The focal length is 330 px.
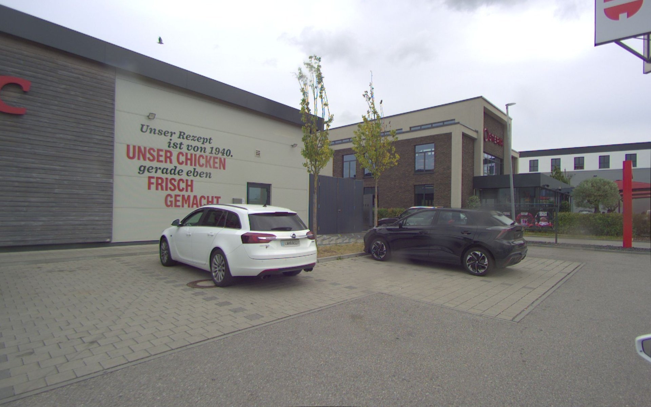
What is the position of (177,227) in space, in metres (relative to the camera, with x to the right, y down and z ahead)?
(-3.36, 0.45, 7.44)

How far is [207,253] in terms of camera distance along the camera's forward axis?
6.26 metres

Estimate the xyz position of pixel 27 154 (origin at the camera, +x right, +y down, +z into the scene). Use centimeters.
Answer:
(-818, -134, 909)

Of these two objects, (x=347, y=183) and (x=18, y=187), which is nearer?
(x=18, y=187)

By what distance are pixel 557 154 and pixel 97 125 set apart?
8575 centimetres

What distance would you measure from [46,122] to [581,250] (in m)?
17.3

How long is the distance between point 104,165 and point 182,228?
17.5 feet

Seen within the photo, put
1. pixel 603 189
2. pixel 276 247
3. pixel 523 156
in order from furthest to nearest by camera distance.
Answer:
pixel 523 156 → pixel 603 189 → pixel 276 247

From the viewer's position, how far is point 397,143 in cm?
2586

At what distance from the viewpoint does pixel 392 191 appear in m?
26.2

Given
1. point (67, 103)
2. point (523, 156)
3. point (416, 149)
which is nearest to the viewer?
point (67, 103)

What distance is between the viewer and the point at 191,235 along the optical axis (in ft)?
22.5

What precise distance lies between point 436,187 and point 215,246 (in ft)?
66.3

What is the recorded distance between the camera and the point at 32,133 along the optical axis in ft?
30.0

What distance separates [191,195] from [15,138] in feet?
16.5

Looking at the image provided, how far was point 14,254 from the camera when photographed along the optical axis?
7.98 meters

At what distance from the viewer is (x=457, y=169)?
22.9 m

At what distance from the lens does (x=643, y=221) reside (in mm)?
17701

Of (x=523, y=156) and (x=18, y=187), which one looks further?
(x=523, y=156)

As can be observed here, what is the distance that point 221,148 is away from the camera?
1335 cm

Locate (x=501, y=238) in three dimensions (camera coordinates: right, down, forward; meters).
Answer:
(3.88, 0.70, 7.46)

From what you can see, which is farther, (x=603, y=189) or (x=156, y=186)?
(x=603, y=189)

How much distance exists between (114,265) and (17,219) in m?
3.81
